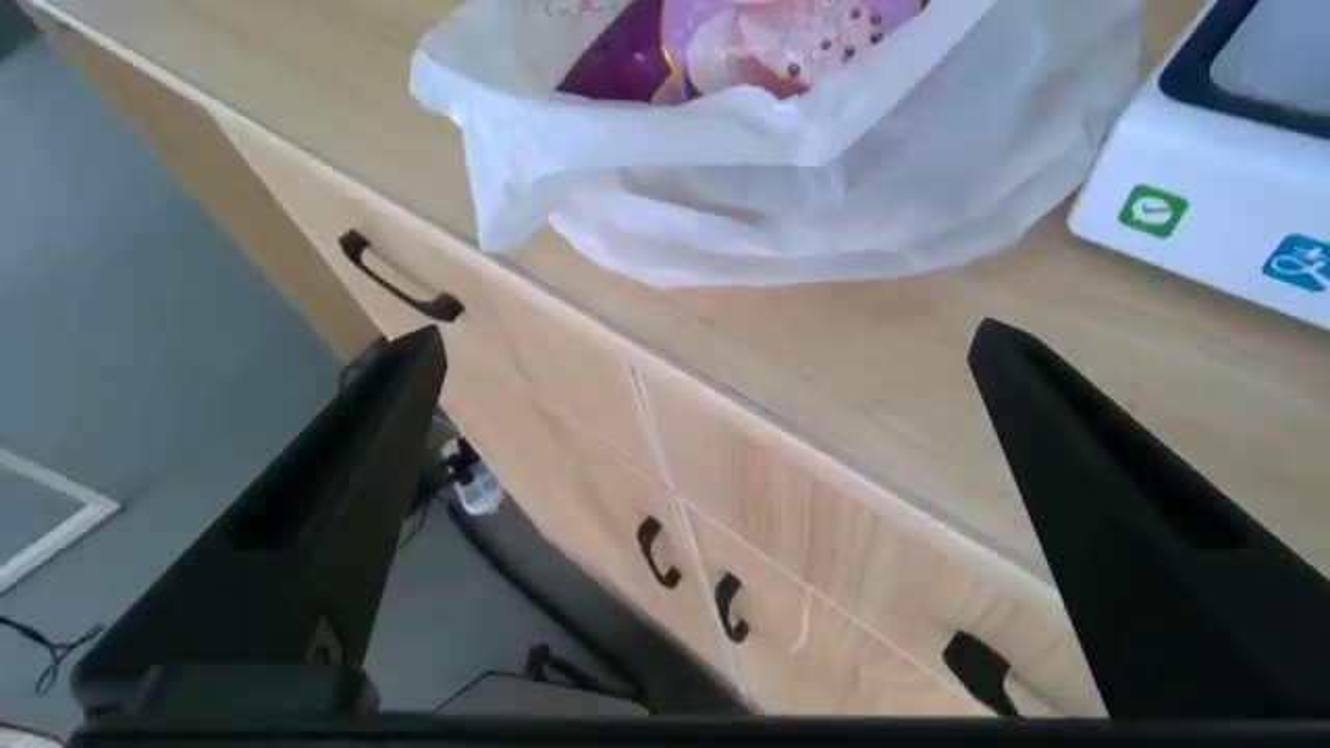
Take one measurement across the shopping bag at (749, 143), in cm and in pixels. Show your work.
True size ≈ 21.9 cm
Edge pixels: (464, 143), (1100, 143)
Size in pixels = 1100 - 464 = 636 px
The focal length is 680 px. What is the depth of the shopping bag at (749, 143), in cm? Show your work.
Depth = focal length · true size / size in pixels = 680 · 21.9 / 636 = 23.4 cm
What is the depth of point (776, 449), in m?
0.252
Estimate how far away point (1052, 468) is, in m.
0.096
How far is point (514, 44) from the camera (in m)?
0.292
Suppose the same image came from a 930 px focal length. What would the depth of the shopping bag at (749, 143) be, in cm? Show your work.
Depth = focal length · true size / size in pixels = 930 · 21.9 / 636 = 32.0 cm
